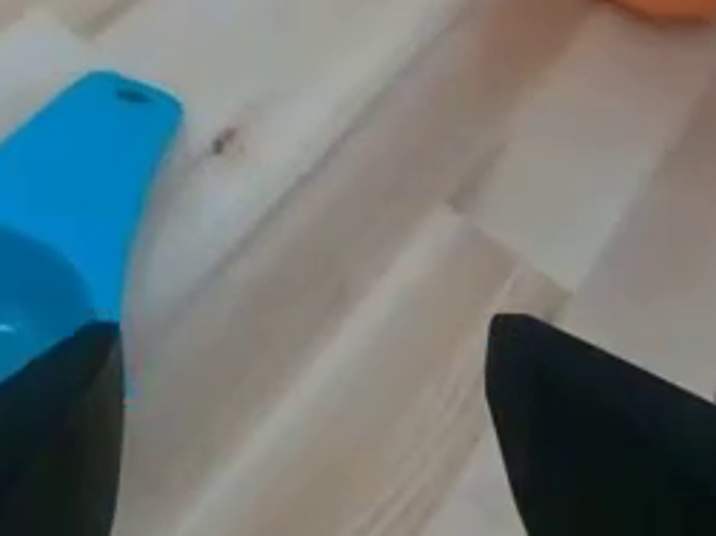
The surface at (x=92, y=451) sits 8.6 cm from the camera.
Of the two, the surface at (x=38, y=195) and the surface at (x=358, y=135), the one nearest the camera is the surface at (x=38, y=195).
Between the surface at (x=520, y=35) and the surface at (x=272, y=426), the one more in the foreground is the surface at (x=272, y=426).
Checking the surface at (x=657, y=363) against the surface at (x=660, y=109), the farther from the camera turns out to be the surface at (x=660, y=109).
Between the surface at (x=520, y=35) and the surface at (x=272, y=426), the distance is 16.2 cm.
